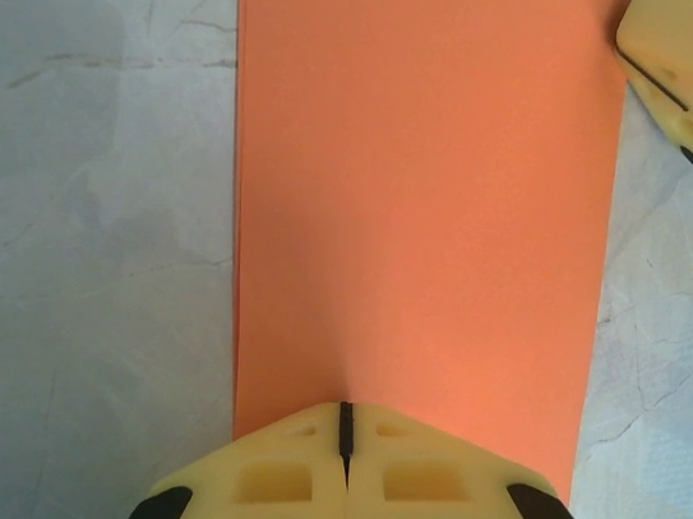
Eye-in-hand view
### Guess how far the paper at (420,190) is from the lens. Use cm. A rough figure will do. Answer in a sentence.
The paper at (420,190) appears at a camera distance of 9 cm.

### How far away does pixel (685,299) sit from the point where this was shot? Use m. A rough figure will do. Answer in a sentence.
Pixel (685,299) sits 0.17 m from the camera.

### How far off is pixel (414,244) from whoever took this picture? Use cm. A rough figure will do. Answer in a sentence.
Seen from the camera, pixel (414,244) lies at a depth of 9 cm.

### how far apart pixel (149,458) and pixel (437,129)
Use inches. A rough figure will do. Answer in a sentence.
The straight-line distance between pixel (149,458) and pixel (437,129) is 3 in.

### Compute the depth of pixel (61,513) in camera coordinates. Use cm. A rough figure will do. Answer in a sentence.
Pixel (61,513) appears at a camera distance of 7 cm.

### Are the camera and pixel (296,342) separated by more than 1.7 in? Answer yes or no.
yes

